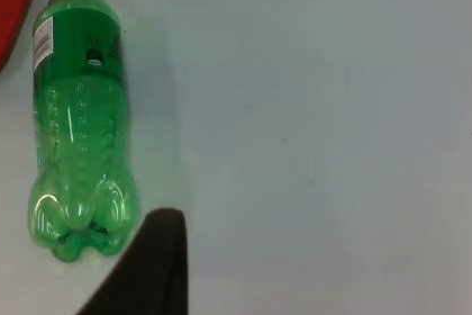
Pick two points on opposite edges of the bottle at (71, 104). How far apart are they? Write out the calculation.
Physical size ≈ 5.6 cm
Endpoints: (34, 104), (126, 104)
Size in pixels = 126 - 34 = 92 px
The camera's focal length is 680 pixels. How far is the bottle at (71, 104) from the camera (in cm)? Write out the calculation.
Depth = focal length * physical size / size in pixels = 680 * 5.6 / 92 = 41.4 cm
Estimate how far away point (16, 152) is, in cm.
45.3
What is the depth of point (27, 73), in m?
0.497
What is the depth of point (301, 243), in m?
0.407
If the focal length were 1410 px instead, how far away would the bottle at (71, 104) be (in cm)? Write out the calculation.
Depth = focal length * physical size / size in pixels = 1410 * 5.6 / 92 = 85.8 cm
